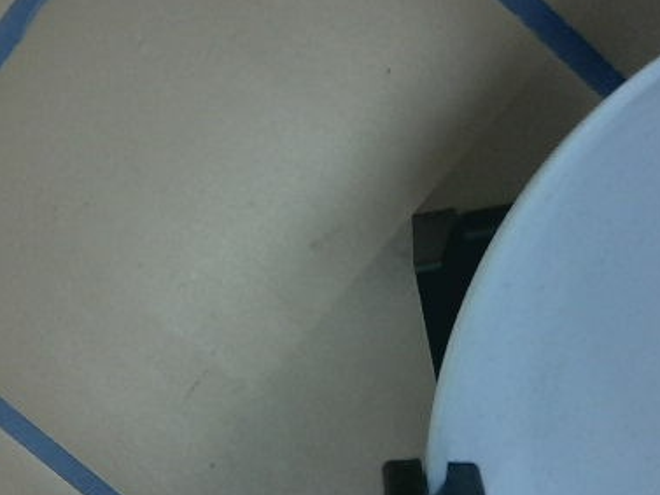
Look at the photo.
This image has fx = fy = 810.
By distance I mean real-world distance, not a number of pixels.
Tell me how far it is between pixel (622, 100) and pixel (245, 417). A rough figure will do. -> Approximately 20 cm.
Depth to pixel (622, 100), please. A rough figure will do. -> Approximately 15 cm.
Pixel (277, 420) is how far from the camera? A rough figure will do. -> Approximately 31 cm.
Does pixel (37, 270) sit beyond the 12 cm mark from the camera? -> Yes.
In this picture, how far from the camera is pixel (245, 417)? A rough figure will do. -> Approximately 31 cm.
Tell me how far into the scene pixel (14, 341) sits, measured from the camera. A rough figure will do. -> Approximately 31 cm.
